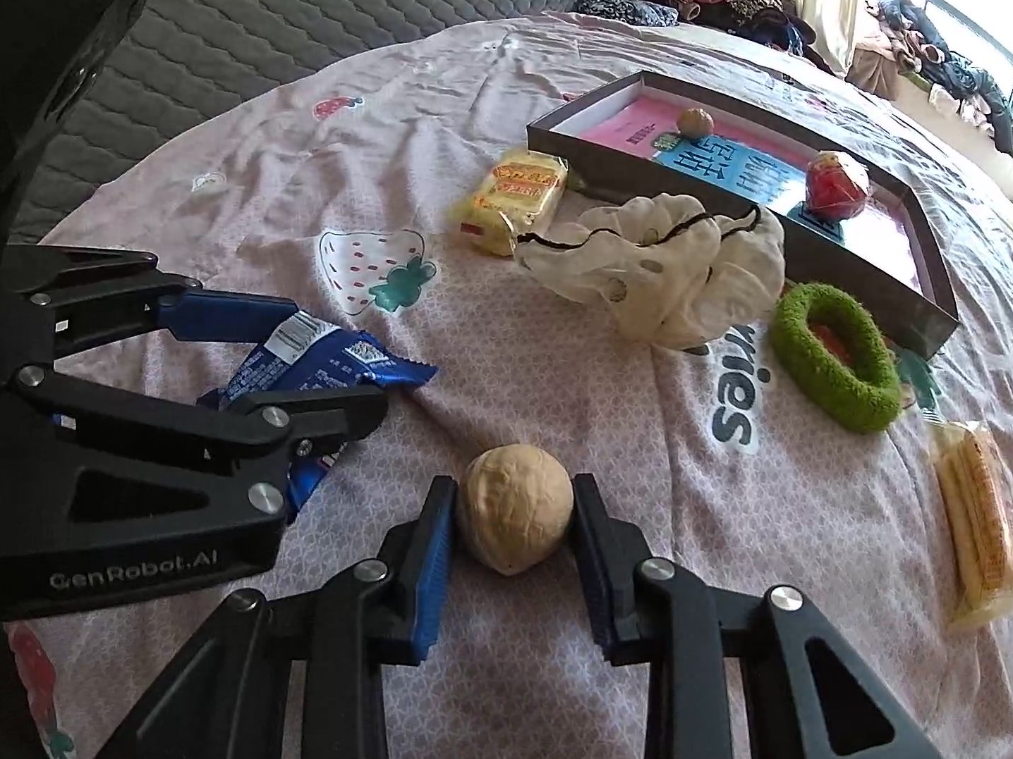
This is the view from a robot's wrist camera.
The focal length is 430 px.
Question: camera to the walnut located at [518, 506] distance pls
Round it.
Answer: 10 centimetres

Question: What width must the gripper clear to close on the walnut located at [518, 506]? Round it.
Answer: 3 centimetres

